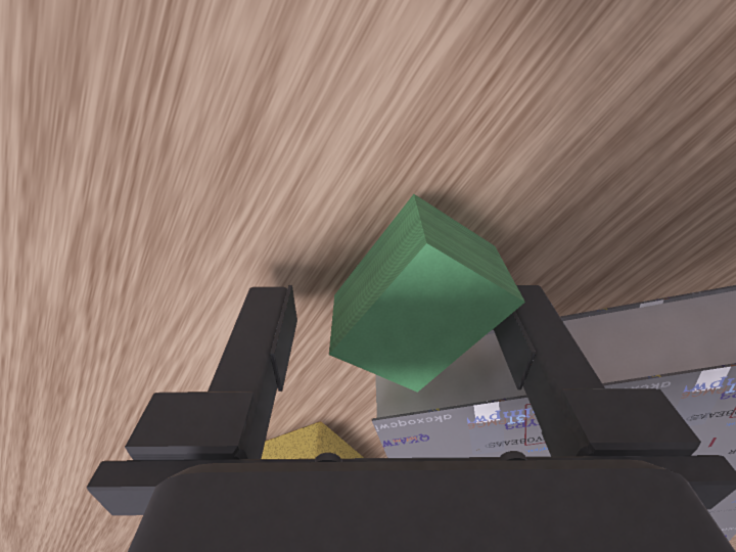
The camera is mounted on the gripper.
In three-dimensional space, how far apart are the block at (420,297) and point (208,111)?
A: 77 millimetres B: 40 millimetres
A: 77 millimetres

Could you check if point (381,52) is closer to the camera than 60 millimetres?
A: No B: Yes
A: No

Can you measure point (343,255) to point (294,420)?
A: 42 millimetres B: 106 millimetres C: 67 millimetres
B: 106 millimetres

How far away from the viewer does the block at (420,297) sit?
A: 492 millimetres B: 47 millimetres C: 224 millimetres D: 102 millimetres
D: 102 millimetres

